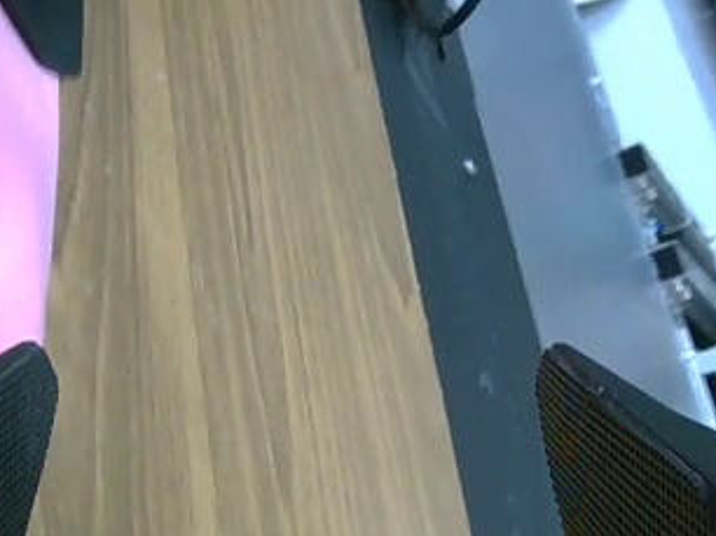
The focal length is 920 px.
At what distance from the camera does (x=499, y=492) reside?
357 millimetres

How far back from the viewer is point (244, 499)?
22.0 centimetres

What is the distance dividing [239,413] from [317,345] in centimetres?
5.1

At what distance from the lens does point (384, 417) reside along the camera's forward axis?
29.8cm

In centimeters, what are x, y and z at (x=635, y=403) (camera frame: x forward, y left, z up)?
(11.6, -3.5, -1.7)

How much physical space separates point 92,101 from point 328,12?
18.2 cm

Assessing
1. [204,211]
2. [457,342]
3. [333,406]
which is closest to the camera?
[204,211]

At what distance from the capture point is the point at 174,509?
19.8cm

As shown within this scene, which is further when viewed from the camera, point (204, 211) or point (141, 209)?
point (204, 211)

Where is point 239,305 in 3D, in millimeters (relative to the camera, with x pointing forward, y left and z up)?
(249, 32, -10)

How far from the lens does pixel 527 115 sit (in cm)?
64.1

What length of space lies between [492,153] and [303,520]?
326 mm

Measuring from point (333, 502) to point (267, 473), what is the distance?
0.029m

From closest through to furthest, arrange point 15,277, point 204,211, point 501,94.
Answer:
point 15,277
point 204,211
point 501,94

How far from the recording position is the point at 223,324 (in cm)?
23.8

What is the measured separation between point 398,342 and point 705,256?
73.7 cm

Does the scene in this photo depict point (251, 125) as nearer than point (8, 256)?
No

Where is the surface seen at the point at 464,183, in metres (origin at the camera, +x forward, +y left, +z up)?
(0.459, -0.053, 0.042)

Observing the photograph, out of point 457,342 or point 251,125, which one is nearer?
point 251,125

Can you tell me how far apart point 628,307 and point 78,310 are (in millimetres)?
564

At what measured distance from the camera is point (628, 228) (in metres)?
0.826

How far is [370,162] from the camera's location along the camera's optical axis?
364 mm

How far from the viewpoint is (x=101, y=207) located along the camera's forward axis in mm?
214
